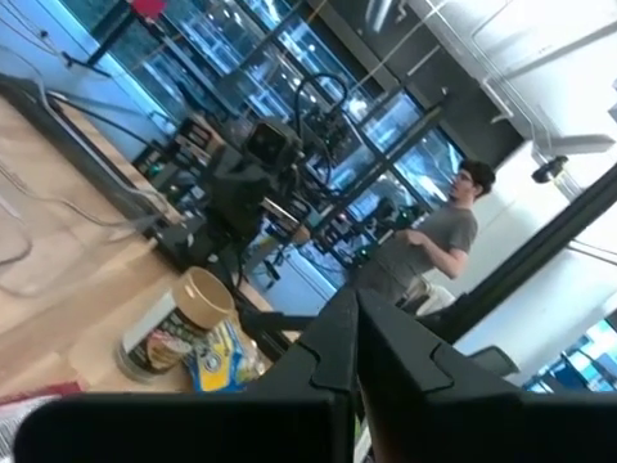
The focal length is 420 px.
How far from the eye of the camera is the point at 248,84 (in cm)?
425.7

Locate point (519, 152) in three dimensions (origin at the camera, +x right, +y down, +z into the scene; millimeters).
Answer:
(1939, -724, 3741)

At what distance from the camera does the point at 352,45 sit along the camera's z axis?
3979 mm

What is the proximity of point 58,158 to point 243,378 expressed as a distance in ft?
1.391

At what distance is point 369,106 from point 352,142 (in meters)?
0.489

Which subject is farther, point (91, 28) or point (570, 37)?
point (91, 28)

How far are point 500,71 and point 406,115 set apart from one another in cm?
88.4

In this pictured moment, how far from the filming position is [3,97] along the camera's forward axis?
2.053 feet

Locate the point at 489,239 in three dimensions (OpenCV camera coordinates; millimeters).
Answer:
(1691, 78, 3831)

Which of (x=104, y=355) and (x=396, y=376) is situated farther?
(x=104, y=355)

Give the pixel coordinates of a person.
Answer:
(429, 245)

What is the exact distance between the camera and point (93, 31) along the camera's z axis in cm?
446.0

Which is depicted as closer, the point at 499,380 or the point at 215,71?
the point at 499,380

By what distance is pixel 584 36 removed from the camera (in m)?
2.682

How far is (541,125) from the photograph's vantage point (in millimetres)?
3570

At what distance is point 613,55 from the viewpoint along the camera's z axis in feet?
8.576

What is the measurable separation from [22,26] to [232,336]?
4434 millimetres

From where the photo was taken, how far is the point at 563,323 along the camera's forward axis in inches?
138.91
